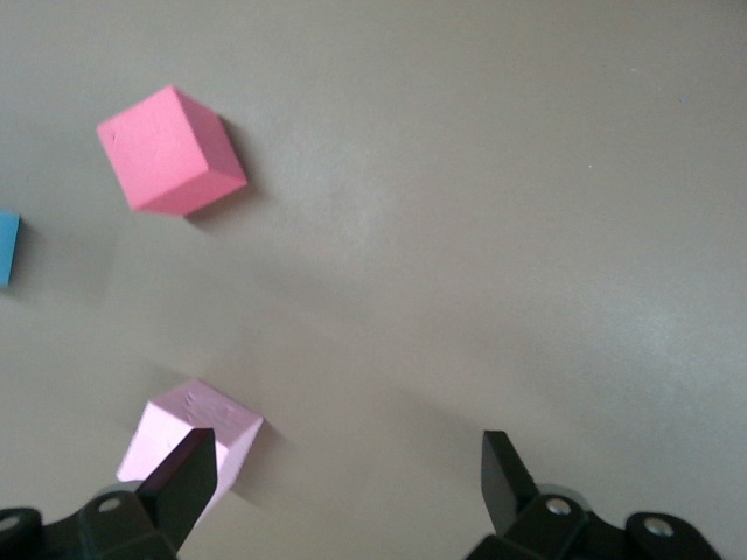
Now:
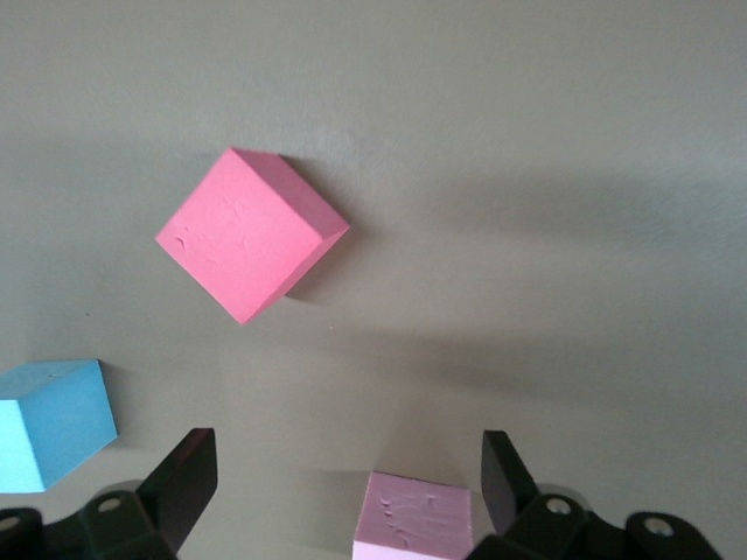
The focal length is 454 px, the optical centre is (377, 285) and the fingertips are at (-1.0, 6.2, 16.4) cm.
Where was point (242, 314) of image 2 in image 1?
[135, 201]
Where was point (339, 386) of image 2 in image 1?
[196, 299]
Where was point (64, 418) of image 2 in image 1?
out of view
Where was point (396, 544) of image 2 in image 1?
[180, 416]
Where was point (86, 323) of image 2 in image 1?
[23, 185]
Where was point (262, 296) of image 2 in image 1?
[154, 193]
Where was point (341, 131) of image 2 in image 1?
[266, 113]
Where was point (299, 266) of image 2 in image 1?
[188, 182]
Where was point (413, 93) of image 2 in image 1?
[324, 108]
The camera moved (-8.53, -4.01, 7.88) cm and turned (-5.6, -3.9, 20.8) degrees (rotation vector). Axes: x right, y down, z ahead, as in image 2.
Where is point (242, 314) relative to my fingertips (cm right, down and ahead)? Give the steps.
In image 1: (135, 201)
Lens distortion: small
Corrected for the turn = (135, 201) rotated by (5.6, 3.9, -20.8) degrees = (149, 244)
Parallax in x = 149 - 242 = -93 px
Pixels from centre = 149 - 377 = -228 px
Depth = (focal length · move right - pixels from centre · move ahead) / parallax = (454 · (-8.53) - (-228) · 7.88) / (-93) = (-3872.62 - (-1796.64)) / (-93) = -2075.98 / (-93) = 22.3 cm
Right of the camera = (x - centre x) · depth / focal length = (242 - 377) · 22.3 / 454 = -6.6 cm
Down from the camera = (y - centre y) · depth / focal length = (314 - 285) · 22.3 / 454 = 1.4 cm
From the fingertips = (right, down, depth) - fingertips = (-6.6, 1.4, 22.3) - (-1.0, 6.2, 16.4) = (-5.6, -4.8, 5.9) cm
Is that point where the fingertips would close? no
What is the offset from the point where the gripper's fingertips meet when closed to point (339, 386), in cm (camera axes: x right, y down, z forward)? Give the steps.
In image 1: (196, 299)
Lens distortion: small
Corrected for the turn = (196, 299) rotated by (5.6, 3.9, -20.8) degrees = (239, 312)
Parallax in x = 239 - 339 = -100 px
Pixels from centre = 239 - 377 = -138 px
Depth = (focal length · move right - pixels from centre · move ahead) / parallax = (454 · (-8.53) - (-138) · 7.88) / (-100) = (-3872.62 - (-1087.44)) / (-100) = -2785.18 / (-100) = 27.9 cm
Right of the camera = (x - centre x) · depth / focal length = (339 - 377) · 27.9 / 454 = -2.3 cm
Down from the camera = (y - centre y) · depth / focal length = (386 - 285) · 27.9 / 454 = 6.2 cm
From the fingertips = (right, down, depth) - fingertips = (-2.3, 6.2, 27.9) - (-1.0, 6.2, 16.4) = (-1.3, 0.0, 11.5) cm
Is that point where the fingertips would close? no
